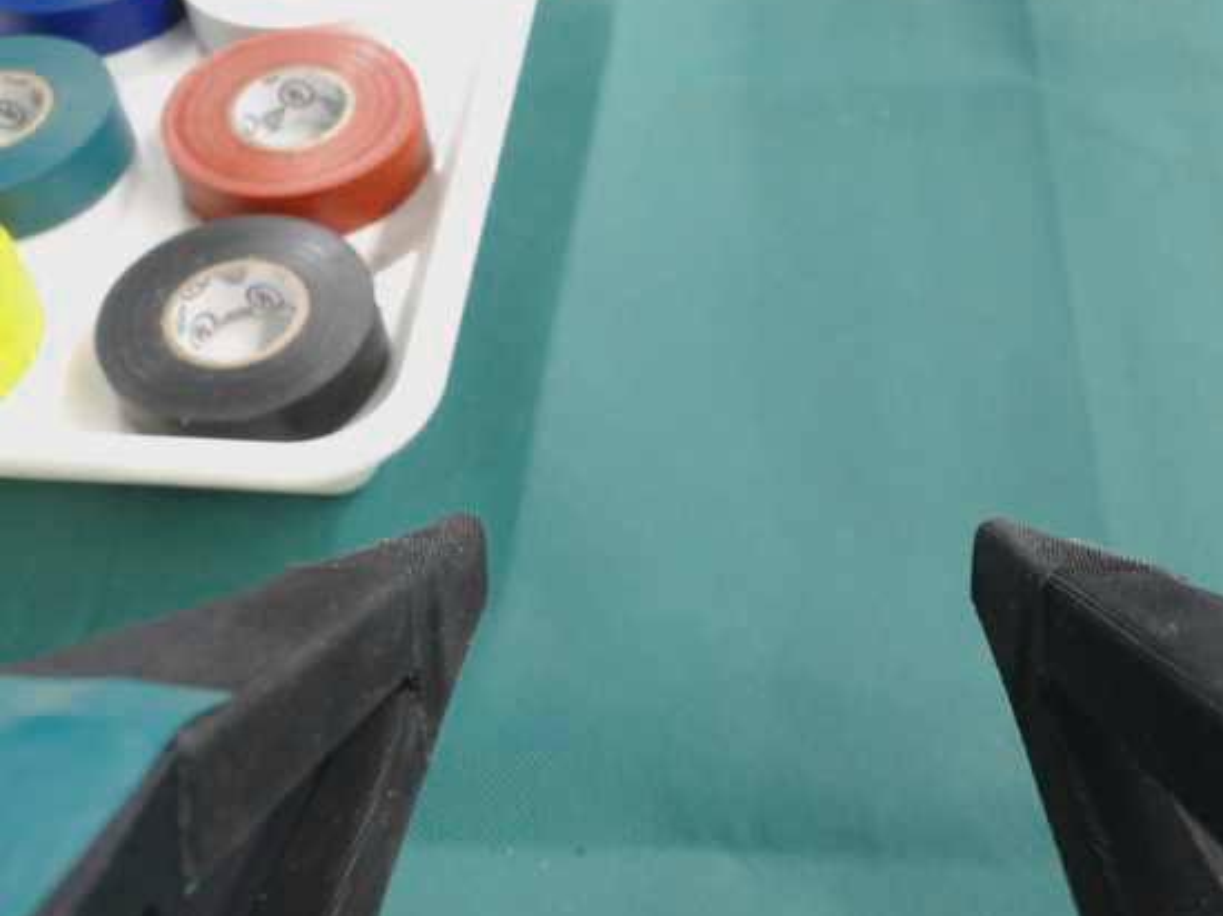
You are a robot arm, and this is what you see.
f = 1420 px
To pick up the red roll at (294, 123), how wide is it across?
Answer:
75 millimeters
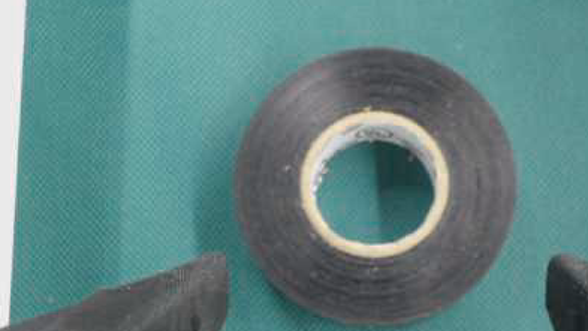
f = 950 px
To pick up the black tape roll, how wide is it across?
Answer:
69 millimeters
